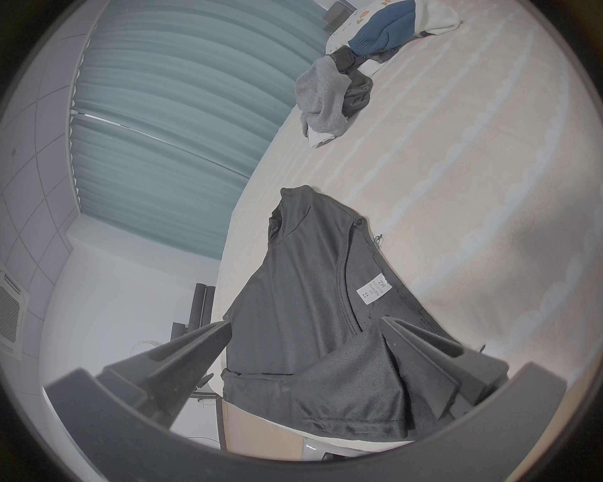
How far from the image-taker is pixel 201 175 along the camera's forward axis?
4.793 ft

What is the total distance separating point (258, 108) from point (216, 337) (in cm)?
158.7

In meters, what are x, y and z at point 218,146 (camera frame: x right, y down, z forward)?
(-0.767, -0.883, 1.276)

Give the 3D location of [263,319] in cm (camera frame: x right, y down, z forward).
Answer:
(-8.1, 17.0, 32.7)

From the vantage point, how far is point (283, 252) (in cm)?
33.8

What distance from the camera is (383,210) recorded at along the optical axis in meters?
0.179

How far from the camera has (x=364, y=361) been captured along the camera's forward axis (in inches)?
5.15

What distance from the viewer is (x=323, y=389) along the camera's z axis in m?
0.148

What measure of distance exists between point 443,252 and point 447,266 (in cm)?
1.3

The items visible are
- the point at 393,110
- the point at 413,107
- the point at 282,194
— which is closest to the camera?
the point at 413,107

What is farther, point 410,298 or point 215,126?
point 215,126

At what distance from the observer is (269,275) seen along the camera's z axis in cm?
36.2

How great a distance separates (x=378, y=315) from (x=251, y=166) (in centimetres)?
166.8

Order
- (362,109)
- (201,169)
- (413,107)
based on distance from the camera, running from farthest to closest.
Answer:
1. (201,169)
2. (362,109)
3. (413,107)

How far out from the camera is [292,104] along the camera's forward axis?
112.8cm

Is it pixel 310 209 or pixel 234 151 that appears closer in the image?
pixel 310 209

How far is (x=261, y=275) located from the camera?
403 mm

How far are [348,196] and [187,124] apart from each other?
1657 mm

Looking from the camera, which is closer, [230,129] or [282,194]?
[282,194]

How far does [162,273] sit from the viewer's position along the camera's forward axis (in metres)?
1.835

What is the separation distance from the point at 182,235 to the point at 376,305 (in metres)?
2.555

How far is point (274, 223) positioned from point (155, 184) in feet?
6.349

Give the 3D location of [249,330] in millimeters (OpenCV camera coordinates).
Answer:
(-129, 225, 367)
